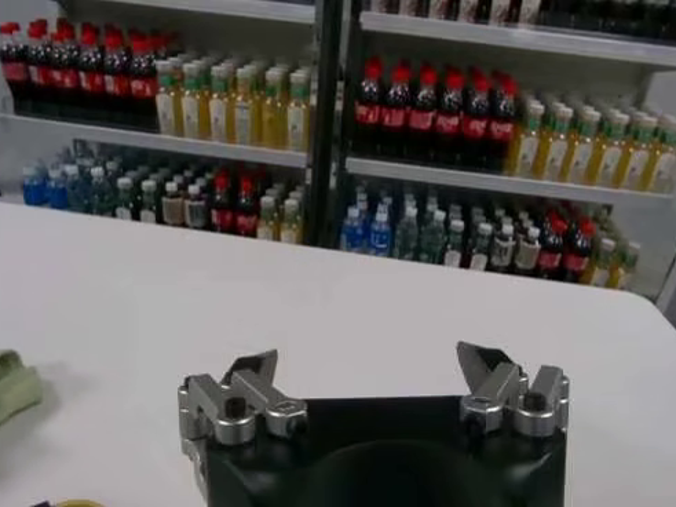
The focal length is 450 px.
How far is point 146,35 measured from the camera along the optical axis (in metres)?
1.288

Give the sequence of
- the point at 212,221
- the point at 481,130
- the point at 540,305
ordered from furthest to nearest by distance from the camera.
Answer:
1. the point at 212,221
2. the point at 481,130
3. the point at 540,305

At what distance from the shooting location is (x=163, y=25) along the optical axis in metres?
1.458

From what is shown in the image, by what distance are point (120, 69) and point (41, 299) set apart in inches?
40.20

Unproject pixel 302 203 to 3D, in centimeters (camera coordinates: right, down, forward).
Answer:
(-10.7, -15.2, 137.9)

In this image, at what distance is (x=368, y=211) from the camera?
4.519 ft

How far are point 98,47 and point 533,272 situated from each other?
1.371 meters

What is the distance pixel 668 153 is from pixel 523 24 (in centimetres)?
50.3

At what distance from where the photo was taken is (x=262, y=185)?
1.395 meters

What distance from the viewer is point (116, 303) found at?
0.428 metres

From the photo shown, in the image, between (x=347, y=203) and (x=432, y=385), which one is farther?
(x=347, y=203)

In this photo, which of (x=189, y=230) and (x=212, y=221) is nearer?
(x=189, y=230)

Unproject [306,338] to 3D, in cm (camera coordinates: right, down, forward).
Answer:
(-2.8, 7.6, 40.8)

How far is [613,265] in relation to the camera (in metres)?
1.244

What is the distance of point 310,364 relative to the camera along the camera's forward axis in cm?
37.9

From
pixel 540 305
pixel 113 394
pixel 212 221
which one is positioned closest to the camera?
pixel 113 394

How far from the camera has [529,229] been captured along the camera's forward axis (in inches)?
50.31

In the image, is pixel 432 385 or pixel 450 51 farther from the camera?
pixel 450 51

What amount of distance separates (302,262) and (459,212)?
3.108 ft

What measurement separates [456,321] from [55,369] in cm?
34.9

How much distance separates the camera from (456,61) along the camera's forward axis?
1.353m

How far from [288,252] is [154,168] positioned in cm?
112.7

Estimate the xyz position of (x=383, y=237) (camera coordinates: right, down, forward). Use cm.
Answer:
(13.3, -4.6, 130.6)
